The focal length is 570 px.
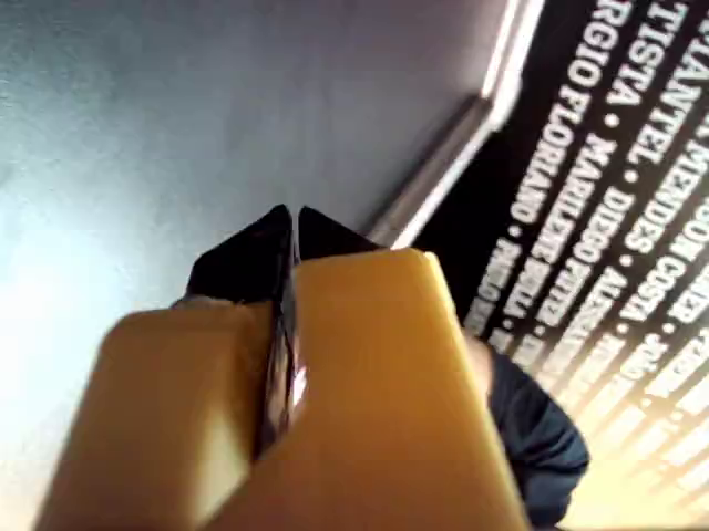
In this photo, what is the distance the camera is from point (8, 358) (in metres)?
0.254

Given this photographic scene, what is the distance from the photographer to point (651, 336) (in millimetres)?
733

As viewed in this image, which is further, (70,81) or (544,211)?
(544,211)

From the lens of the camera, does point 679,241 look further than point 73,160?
Yes

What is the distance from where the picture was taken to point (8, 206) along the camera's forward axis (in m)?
0.213

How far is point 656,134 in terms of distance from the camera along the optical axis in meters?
0.565

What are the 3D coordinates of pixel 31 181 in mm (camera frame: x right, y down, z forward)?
(-127, -40, 215)

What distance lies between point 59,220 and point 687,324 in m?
0.704

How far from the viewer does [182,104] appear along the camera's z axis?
249mm

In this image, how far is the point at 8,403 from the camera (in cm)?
26.7

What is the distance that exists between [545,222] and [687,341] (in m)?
0.235

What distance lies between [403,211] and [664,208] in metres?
0.320

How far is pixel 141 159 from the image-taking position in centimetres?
24.9

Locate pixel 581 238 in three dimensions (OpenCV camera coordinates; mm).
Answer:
(271, -60, 695)

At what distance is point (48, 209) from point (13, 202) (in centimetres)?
1.4

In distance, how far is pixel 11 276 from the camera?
0.232m

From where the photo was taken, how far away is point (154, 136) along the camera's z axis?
0.247 metres

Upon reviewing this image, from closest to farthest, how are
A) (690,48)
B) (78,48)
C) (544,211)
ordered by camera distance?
(78,48)
(690,48)
(544,211)

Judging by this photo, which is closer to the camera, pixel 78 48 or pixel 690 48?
pixel 78 48

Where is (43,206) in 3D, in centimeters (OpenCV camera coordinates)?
(-12.7, -3.2, 22.5)

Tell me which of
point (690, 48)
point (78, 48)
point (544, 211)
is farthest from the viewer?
point (544, 211)

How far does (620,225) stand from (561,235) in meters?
0.075

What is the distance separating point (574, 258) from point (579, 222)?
2.20 inches
